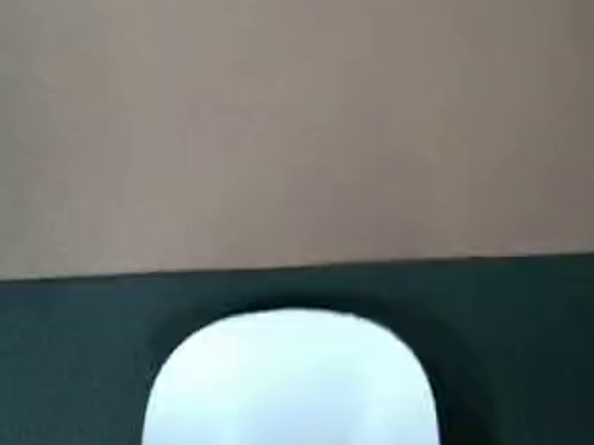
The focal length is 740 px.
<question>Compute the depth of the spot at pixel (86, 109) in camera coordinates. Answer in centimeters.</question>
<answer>approximately 16.1 centimeters</answer>
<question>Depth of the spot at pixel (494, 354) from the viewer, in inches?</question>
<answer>approximately 5.8 inches</answer>
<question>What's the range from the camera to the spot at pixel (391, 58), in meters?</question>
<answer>approximately 0.150 meters</answer>
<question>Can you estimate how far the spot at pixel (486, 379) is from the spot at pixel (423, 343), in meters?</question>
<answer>approximately 0.015 meters</answer>
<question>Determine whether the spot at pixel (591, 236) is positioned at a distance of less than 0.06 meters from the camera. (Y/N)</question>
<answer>N</answer>
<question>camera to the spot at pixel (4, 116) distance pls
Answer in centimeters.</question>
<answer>approximately 16.4 centimeters</answer>
